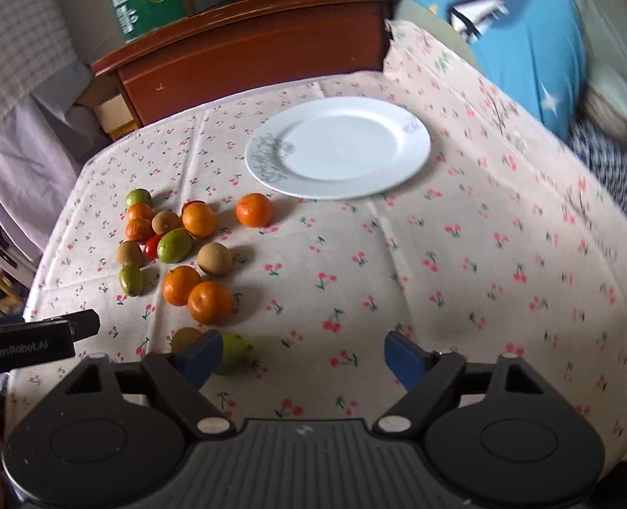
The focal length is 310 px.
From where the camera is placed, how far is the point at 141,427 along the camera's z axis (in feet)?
0.160

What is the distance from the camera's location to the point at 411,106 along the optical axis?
374mm

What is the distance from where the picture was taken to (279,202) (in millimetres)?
289

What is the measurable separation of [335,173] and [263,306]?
0.503 feet

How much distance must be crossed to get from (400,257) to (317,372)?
107 millimetres

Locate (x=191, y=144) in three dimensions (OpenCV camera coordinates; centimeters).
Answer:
(-17.1, -15.7, 39.3)

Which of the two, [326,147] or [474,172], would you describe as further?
[326,147]

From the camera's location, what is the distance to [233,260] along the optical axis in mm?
255

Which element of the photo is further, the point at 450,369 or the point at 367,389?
the point at 367,389

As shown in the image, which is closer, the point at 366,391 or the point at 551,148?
the point at 366,391

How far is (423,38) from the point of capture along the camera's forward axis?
310 millimetres

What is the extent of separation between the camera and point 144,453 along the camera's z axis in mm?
41

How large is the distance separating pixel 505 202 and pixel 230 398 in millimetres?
287

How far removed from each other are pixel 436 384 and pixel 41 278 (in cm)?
44.2

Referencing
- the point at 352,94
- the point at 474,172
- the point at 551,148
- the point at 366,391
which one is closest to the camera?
the point at 366,391

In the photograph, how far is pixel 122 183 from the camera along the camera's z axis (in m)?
0.372

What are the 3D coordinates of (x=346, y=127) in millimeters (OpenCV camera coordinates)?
(40, -154, 349)

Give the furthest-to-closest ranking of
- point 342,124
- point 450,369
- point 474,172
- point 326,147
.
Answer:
point 342,124
point 326,147
point 474,172
point 450,369

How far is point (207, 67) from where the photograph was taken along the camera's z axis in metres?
0.399

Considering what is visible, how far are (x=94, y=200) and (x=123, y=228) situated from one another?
117 millimetres

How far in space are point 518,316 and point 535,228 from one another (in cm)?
9.6

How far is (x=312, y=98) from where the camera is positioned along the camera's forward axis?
0.418 m

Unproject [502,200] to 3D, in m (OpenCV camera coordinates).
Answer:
(0.179, -0.052, 0.250)
